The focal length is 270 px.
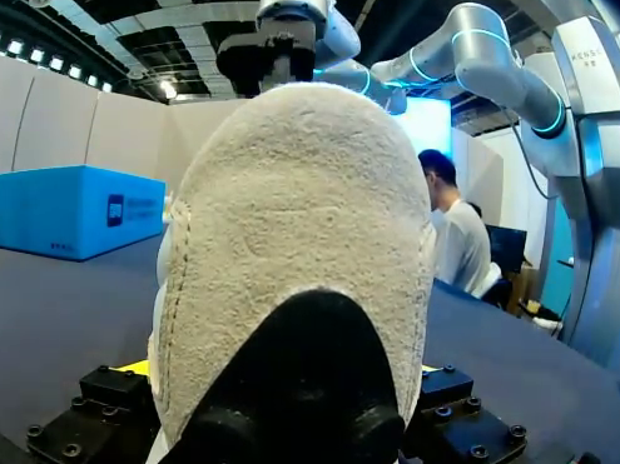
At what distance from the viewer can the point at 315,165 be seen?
58mm

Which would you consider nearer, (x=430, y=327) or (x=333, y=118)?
(x=333, y=118)

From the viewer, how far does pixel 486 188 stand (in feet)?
7.771

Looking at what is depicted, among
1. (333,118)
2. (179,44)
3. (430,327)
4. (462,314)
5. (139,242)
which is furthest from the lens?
(179,44)

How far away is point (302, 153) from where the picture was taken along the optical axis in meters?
0.058

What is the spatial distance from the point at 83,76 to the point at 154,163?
3633 millimetres

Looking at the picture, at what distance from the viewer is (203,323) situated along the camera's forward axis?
49mm

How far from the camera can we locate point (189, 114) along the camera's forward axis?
2.342m

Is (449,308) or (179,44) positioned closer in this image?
(449,308)

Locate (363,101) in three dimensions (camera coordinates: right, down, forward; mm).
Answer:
(15, -35, 64)

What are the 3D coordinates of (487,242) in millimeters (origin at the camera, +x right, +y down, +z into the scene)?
(742, 23, 921)

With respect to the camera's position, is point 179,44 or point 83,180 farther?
point 179,44

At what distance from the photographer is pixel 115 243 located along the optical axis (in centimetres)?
37.6

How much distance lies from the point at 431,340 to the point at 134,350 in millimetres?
244

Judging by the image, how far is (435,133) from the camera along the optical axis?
1679mm

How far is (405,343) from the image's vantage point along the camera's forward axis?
56mm

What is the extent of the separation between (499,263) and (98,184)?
265.1cm

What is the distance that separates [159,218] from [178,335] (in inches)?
25.74

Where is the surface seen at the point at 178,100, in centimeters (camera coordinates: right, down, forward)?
(-284.4, -306.3, 493.2)

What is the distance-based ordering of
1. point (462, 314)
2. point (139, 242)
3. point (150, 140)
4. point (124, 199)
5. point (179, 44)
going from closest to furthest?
point (462, 314)
point (124, 199)
point (139, 242)
point (150, 140)
point (179, 44)

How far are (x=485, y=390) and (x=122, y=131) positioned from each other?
2881 mm

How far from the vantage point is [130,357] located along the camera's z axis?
12.2cm

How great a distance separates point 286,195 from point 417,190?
0.119 ft
